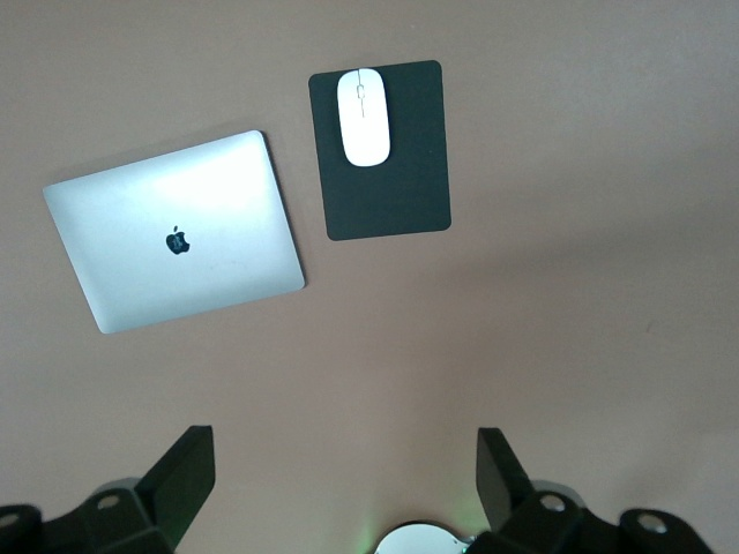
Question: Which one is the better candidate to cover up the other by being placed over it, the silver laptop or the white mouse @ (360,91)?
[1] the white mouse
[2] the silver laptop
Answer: [2]

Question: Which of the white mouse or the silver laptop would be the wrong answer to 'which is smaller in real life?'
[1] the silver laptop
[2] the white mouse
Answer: [1]

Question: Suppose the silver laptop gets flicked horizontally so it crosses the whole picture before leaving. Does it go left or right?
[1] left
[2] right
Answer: [2]

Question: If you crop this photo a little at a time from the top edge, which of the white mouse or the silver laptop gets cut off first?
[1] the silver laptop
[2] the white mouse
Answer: [2]

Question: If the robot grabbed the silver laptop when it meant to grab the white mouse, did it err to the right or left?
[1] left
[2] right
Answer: [1]

